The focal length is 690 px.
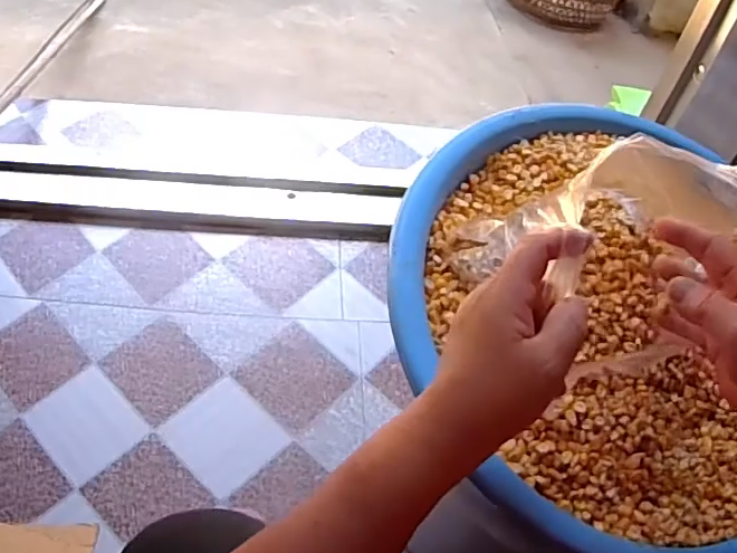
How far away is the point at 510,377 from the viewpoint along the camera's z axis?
0.324 m

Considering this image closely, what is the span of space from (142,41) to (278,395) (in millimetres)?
1160

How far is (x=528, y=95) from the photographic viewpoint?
5.778ft

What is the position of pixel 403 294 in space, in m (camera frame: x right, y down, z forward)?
(0.025, 0.012, 0.486)

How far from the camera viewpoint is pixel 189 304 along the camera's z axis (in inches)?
40.48

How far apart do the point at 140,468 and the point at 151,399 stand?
10.4 cm

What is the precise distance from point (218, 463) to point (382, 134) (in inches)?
33.83

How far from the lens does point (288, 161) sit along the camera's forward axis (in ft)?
4.247

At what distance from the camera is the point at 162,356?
96.2cm

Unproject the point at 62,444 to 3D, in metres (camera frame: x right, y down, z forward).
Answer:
(-0.412, 0.240, 0.854)

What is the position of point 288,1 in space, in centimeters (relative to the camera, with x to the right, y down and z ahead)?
(-23.4, -81.2, 191.3)

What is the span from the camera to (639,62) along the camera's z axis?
6.649 feet

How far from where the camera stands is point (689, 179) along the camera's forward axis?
465mm

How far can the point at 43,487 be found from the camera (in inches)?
32.10

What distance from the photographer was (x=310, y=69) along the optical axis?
1.672 metres
